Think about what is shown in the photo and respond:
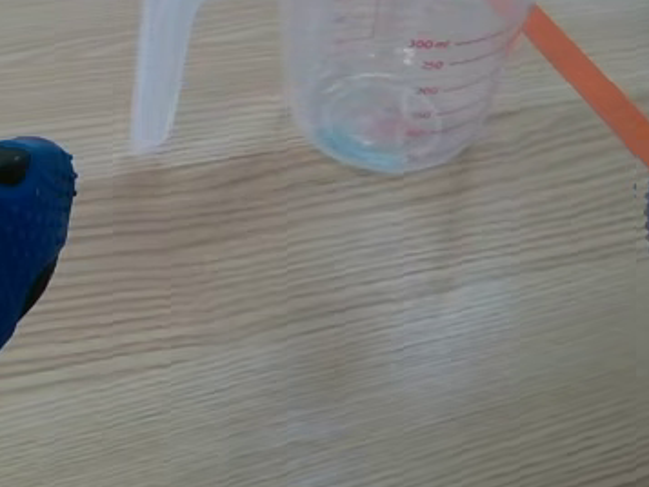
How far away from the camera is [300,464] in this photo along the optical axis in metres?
0.188

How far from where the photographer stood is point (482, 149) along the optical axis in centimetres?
27.3

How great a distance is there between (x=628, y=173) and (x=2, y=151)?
0.235 metres

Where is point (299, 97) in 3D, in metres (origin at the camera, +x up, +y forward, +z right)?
(0.052, 0.248, -0.009)

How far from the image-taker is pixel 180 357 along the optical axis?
0.205 m

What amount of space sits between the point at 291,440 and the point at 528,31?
0.228 metres

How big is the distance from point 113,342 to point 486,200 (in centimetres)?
13.5

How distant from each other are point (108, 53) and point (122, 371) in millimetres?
157

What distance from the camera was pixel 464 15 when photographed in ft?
0.638

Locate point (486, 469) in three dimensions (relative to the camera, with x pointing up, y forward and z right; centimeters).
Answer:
(-5.8, 19.1, 4.1)

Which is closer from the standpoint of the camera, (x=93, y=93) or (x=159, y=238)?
(x=159, y=238)

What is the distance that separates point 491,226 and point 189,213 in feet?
0.338

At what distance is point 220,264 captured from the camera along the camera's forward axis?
0.750ft

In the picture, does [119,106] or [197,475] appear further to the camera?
[119,106]

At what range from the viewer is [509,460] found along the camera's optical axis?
0.633 feet

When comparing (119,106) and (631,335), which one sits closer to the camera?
(631,335)

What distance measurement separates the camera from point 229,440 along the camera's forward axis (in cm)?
19.0

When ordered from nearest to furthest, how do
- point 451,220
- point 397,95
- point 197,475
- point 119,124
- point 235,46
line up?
point 197,475 < point 397,95 < point 451,220 < point 119,124 < point 235,46

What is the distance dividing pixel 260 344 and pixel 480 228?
87 mm

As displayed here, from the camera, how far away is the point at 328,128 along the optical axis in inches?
9.67

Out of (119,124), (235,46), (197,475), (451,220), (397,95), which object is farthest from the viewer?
(235,46)

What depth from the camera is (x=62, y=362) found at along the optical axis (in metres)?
0.201

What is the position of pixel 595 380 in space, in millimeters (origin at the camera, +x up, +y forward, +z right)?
(-39, 211, 77)
